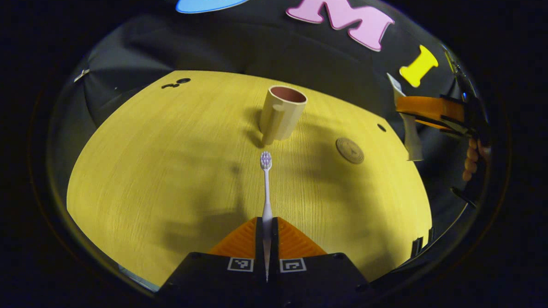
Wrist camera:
Can you tell how far the beige cup at (x=282, y=113) is from the camera in centimeters? Digits only.
22.4
camera-to-round brown coaster at (x=349, y=151) minus camera-to-pixel (x=200, y=113) in centimeters? Digits only.
5.0
Estimate depth: pixel (x=219, y=59). [centimeters] Digits only.
42.8
How much distance separates the camera from the white toothbrush at (x=266, y=184) in centimeters? Digits only.
16.2
what's the real distance the white toothbrush at (x=266, y=184) to the beige cup at (x=282, y=113)
[centimeters] Digits only.
12.9
I'd like the distance from the camera to the wooden desktop at (x=158, y=171). [centimeters] Digits only.
18.9
Report the depth value at pixel (x=294, y=44). [centimeters] Digits only.
36.3
